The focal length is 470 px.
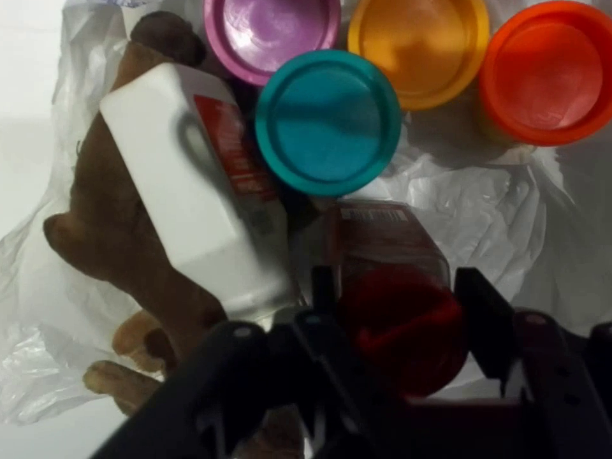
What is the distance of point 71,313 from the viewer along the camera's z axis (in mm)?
270

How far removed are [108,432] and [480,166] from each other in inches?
11.32

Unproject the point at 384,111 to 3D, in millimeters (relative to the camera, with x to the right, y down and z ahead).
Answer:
(27, -40, 159)

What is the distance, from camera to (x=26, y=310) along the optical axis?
271 mm

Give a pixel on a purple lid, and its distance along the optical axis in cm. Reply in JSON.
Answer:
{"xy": [273, 31], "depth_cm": 17.6}

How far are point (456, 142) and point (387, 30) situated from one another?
7.7 cm

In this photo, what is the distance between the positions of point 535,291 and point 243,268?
162mm

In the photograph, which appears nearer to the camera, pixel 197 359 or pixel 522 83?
pixel 197 359

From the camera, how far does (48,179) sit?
10.20 inches

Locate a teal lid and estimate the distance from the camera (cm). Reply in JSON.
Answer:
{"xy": [327, 122], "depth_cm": 16.1}

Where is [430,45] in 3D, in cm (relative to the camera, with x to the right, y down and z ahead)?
(4.6, -6.8, 17.3)

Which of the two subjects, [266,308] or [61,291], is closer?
[266,308]

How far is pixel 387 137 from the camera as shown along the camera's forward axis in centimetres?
15.8

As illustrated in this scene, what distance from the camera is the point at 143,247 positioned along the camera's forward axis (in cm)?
20.5

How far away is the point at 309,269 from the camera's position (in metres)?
0.239

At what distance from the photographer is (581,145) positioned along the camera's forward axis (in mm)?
219

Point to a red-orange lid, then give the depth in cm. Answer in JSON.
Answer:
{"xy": [558, 72], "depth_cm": 17.1}

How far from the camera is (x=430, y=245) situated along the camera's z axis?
175mm

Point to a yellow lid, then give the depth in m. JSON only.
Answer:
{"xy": [418, 47], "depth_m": 0.173}

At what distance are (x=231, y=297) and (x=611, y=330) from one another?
11.9cm

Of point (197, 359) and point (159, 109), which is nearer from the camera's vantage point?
point (197, 359)
